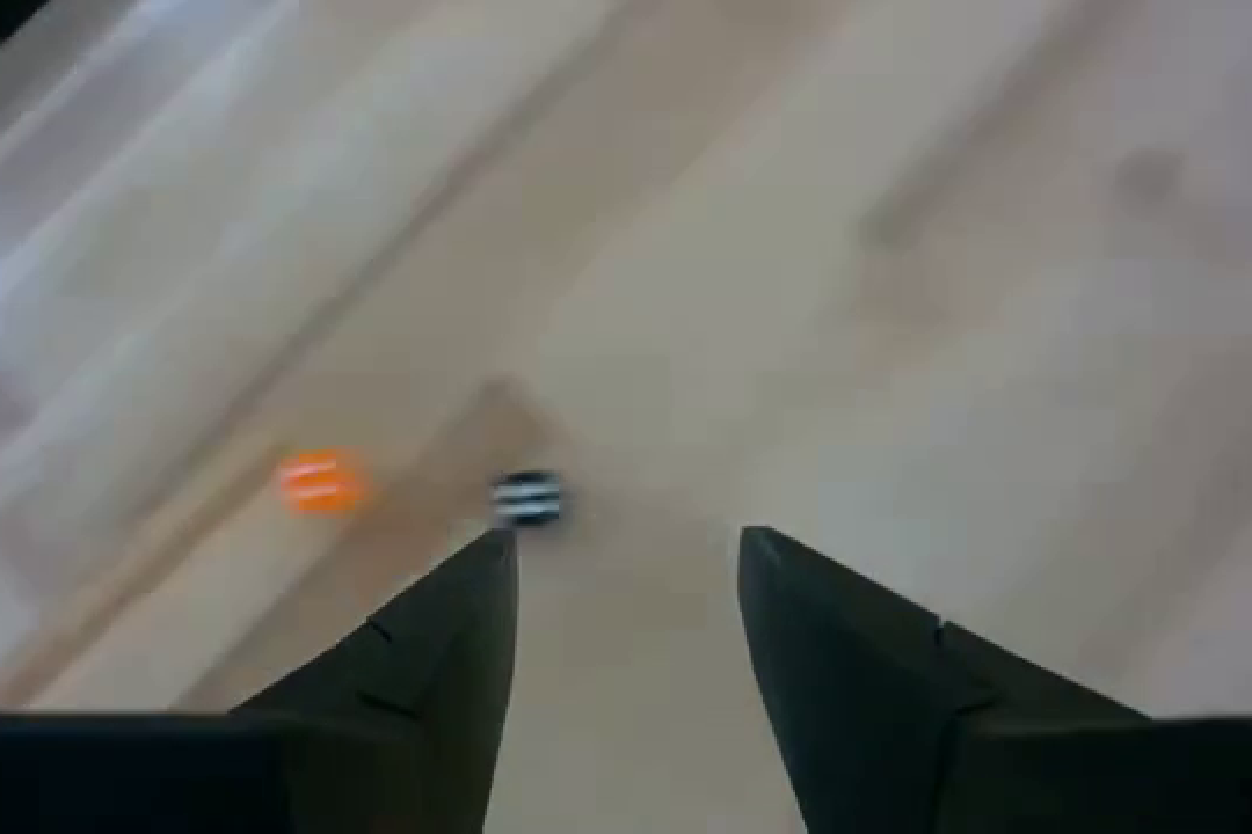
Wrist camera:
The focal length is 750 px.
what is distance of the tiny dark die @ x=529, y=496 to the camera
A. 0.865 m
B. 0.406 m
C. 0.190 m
C. 0.190 m
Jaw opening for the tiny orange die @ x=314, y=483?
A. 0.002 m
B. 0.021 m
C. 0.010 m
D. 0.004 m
B. 0.021 m
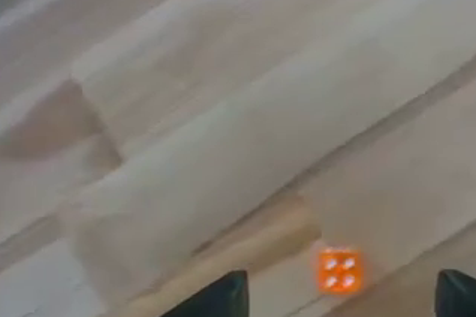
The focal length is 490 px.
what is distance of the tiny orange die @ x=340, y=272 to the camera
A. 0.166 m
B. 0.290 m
A. 0.166 m
